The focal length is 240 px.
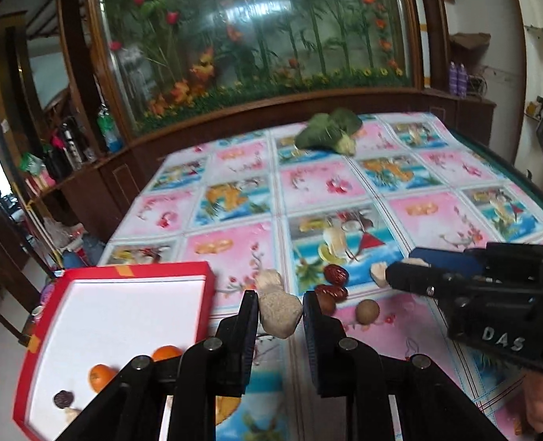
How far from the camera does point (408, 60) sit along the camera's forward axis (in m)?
1.076

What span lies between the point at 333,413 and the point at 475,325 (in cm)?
13.2

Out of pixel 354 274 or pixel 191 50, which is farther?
pixel 191 50

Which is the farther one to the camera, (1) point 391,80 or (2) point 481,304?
(1) point 391,80

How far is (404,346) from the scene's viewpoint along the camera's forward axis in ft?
0.540

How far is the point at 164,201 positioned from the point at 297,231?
0.288m

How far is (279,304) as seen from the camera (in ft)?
0.379

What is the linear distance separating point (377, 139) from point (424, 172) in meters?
0.171

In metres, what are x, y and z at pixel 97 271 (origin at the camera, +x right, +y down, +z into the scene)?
(-0.246, 0.068, 0.273)

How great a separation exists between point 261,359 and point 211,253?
16.0 cm

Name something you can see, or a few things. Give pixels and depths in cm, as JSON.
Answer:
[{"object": "desk", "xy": [421, 211], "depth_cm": 29.1}, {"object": "red box", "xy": [205, 284], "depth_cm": 23.0}]

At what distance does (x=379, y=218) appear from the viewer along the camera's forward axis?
29.7 cm

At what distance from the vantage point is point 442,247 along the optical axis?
23.6 centimetres

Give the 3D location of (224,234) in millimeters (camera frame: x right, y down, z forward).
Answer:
(-65, 19, 334)

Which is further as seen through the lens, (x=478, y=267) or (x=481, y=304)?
(x=478, y=267)

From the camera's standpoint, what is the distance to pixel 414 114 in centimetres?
55.1

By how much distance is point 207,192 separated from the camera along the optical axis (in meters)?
0.444

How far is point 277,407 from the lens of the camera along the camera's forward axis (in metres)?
0.149
